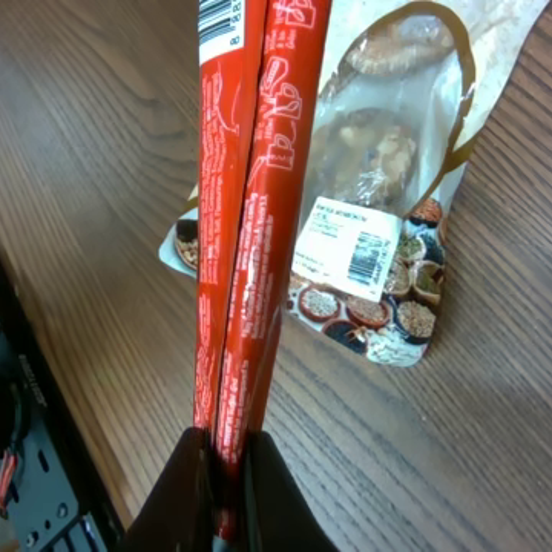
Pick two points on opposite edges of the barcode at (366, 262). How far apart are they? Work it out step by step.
Physical span ≈ 2.2 cm
Endpoints: (360, 284), (374, 237)
Apparent span = sqrt((374 - 360)^2 + (284 - 237)^2) = 49 px
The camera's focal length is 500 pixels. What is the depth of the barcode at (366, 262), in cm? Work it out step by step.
Depth = focal length * physical span / apparent span = 500 * 2.2 / 49 = 22.4 cm
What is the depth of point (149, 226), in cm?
34.2
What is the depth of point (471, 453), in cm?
22.0
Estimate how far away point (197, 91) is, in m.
0.331
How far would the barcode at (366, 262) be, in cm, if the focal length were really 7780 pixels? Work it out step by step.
Depth = focal length * physical span / apparent span = 7780 * 2.2 / 49 = 349.3 cm
